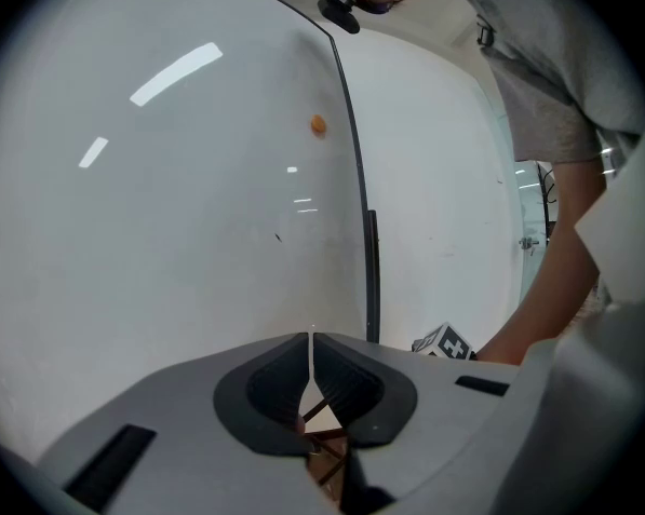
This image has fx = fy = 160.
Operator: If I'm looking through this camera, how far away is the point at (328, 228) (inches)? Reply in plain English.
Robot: The point at (328, 228) has a depth from the camera of 8.9 in.
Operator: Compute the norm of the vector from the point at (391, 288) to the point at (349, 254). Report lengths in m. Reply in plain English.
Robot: The 3D distance between the point at (391, 288) and the point at (349, 254) comes to 0.418 m.
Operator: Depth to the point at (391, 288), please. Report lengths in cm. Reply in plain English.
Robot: Relative to the camera, the point at (391, 288) sits at a depth of 59.6 cm.
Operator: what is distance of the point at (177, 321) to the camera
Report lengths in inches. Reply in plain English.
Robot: The camera sees the point at (177, 321) at a depth of 3.8 in.
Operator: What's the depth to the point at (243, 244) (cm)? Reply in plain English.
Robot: Relative to the camera, the point at (243, 244) sits at a depth of 13.9 cm.
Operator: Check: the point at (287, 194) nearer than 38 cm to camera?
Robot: Yep.
